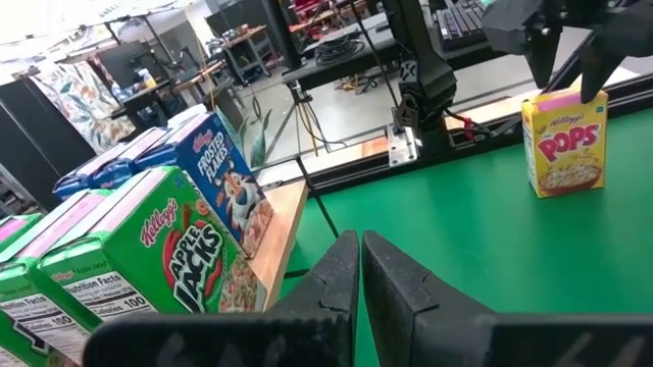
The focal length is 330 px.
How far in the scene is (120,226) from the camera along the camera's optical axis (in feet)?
0.502

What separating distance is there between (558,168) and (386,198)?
0.243 m

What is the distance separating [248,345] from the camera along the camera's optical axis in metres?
0.036

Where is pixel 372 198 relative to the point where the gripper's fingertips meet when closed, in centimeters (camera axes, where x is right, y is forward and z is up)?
(6.4, 45.4, -0.1)

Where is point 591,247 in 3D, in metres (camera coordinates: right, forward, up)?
(0.271, 0.339, -0.063)

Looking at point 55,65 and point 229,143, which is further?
point 55,65

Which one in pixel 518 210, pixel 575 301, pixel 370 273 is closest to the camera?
pixel 370 273

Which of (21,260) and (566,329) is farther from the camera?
(21,260)

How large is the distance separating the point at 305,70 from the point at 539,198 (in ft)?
2.513

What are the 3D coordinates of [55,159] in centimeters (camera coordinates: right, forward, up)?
(-363.7, 433.8, 36.0)

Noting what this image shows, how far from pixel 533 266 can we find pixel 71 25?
5.629m

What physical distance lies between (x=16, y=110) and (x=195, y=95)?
2263 millimetres

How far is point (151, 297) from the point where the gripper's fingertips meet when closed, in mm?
113

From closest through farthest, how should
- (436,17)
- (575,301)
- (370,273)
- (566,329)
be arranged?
(566,329) < (370,273) < (575,301) < (436,17)

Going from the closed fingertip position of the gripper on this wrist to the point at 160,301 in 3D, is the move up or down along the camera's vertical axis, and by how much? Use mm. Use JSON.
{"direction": "down", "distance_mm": 38}

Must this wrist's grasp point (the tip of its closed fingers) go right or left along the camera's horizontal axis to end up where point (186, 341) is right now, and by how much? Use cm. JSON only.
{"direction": "left", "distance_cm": 2.6}

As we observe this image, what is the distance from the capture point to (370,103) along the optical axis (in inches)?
126.63

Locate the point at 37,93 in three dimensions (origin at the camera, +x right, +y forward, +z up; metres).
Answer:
(-3.863, 4.320, 1.235)

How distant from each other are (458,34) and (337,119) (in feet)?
7.709

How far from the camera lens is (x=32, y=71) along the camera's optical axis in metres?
4.325

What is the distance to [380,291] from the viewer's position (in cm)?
7.8

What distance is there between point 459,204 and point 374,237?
0.406 m

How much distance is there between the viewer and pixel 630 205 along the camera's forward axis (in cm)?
36.1

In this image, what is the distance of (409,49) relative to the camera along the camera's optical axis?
0.492 m

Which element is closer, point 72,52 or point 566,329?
point 566,329

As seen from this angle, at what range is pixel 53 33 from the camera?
4190 millimetres

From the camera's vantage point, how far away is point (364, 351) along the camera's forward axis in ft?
1.130
